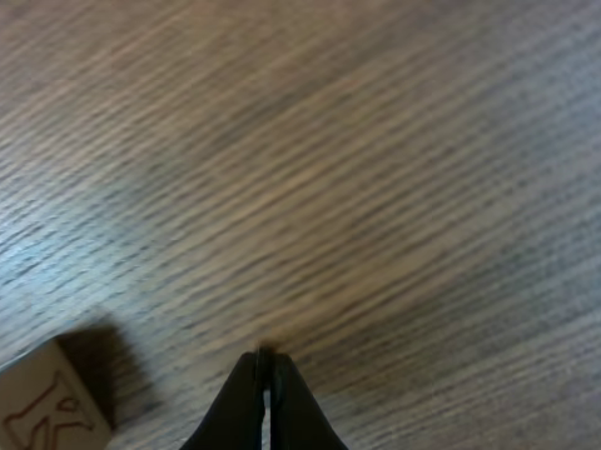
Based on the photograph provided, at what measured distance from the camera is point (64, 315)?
0.322 ft

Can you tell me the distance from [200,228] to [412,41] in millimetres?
63

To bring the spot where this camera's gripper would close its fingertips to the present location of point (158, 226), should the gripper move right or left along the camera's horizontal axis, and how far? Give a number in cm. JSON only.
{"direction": "left", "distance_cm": 2.6}

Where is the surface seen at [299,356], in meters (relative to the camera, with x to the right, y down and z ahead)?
(0.000, 0.032, 0.099)

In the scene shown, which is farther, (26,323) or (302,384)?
(26,323)

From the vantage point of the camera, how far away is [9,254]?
0.317 ft

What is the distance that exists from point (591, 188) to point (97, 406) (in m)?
0.128

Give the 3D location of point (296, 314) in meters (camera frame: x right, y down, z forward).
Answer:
(-0.001, 0.021, 0.097)

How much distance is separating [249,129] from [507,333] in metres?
0.076

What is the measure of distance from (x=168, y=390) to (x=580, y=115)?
0.375 ft

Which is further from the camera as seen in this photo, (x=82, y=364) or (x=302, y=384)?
(x=82, y=364)

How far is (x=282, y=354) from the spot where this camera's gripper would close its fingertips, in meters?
0.006

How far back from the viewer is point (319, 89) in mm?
91

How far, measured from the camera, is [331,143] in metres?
0.093

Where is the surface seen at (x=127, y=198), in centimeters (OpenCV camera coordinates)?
(-4.2, -0.6, 9.5)

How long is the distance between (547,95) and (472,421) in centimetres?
7.6

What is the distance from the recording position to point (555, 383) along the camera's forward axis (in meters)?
0.099

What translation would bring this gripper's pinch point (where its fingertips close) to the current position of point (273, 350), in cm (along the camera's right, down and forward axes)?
(0.1, -0.4, 0.4)

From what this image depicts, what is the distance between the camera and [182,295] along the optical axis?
3.83 inches

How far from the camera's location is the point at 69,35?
0.090 m

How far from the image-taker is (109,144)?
0.306ft

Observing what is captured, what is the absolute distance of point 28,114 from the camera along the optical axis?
92 millimetres

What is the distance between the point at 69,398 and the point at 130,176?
0.055 m
